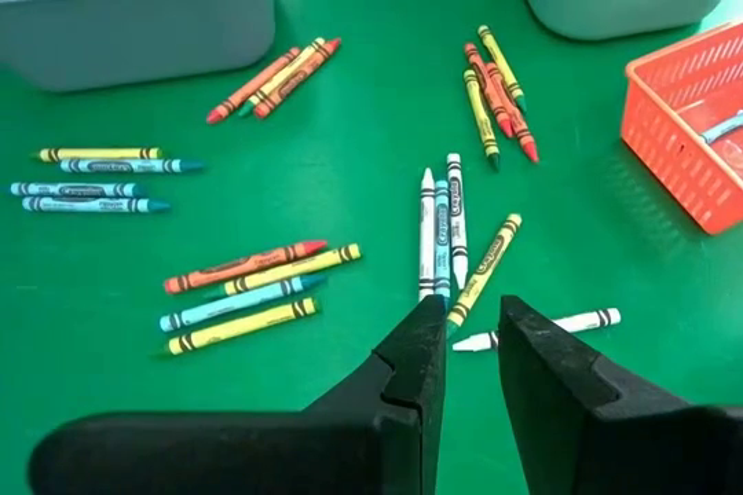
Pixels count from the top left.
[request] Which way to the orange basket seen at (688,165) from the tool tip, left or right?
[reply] Right.
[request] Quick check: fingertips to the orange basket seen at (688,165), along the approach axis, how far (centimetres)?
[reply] 15.7 cm.
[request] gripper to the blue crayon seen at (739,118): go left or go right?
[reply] Right.
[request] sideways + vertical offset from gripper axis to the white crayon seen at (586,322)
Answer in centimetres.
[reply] Right: 7.0 cm; down: 6.9 cm.
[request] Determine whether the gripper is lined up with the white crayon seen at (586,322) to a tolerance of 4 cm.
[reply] No.
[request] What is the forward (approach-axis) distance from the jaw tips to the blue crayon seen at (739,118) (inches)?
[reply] 8.6 in.
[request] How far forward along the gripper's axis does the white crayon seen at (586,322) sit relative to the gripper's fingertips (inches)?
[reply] 4.6 in.
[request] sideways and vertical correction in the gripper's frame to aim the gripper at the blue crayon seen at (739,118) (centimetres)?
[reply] Right: 19.6 cm; up: 2.9 cm.
